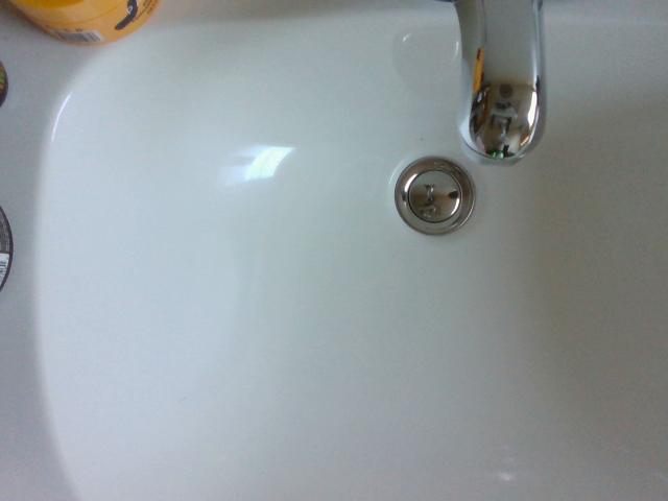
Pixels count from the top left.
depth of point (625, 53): 312 millimetres.
